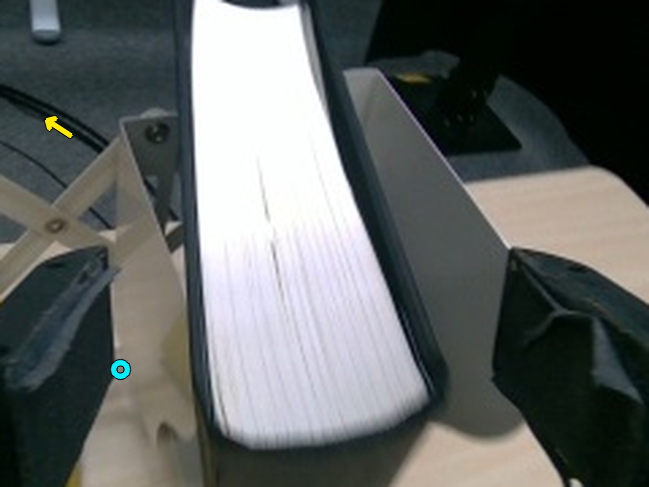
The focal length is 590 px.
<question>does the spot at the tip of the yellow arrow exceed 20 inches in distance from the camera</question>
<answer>yes</answer>
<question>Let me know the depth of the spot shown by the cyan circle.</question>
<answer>11.8 inches</answer>
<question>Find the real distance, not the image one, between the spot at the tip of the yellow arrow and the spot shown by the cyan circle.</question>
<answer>45.3 inches</answer>
